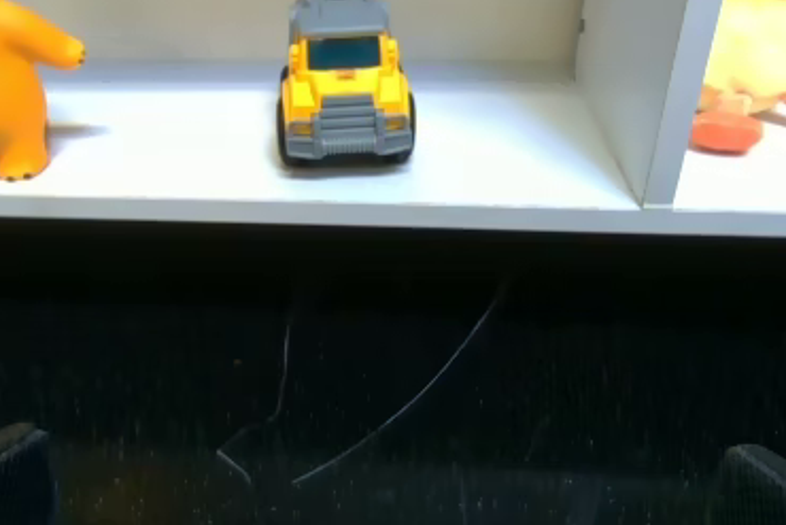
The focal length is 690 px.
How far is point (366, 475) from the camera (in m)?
0.286
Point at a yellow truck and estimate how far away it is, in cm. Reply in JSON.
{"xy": [345, 107], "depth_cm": 29.6}
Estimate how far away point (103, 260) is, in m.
0.435
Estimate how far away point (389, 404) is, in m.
0.320
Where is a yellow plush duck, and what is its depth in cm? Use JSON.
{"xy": [765, 32], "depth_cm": 32.4}
